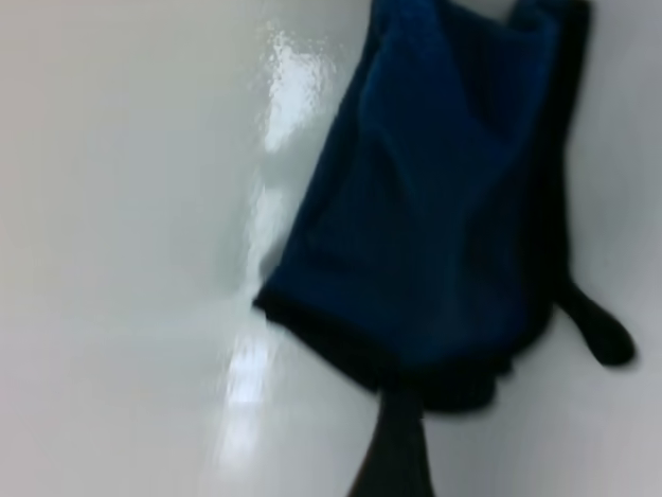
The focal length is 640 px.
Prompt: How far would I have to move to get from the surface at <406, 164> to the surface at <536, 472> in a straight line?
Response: 14.4 cm.

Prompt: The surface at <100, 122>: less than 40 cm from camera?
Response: Yep.

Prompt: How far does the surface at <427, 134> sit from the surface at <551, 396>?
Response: 11.8 cm.

